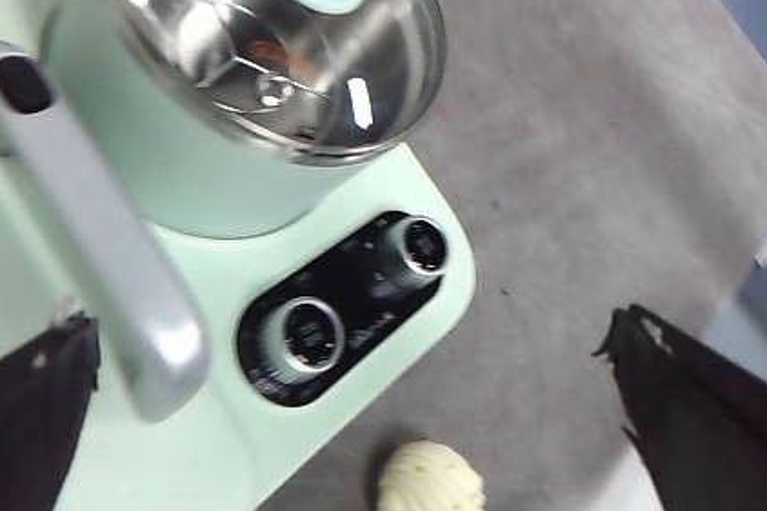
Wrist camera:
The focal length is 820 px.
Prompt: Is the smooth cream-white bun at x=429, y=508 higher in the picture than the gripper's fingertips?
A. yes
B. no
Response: B. no

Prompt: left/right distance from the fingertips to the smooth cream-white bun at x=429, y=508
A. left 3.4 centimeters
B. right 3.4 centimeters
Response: B. right 3.4 centimeters

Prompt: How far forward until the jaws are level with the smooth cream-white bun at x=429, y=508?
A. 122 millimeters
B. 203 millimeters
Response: B. 203 millimeters

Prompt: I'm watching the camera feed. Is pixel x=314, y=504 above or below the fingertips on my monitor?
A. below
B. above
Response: A. below

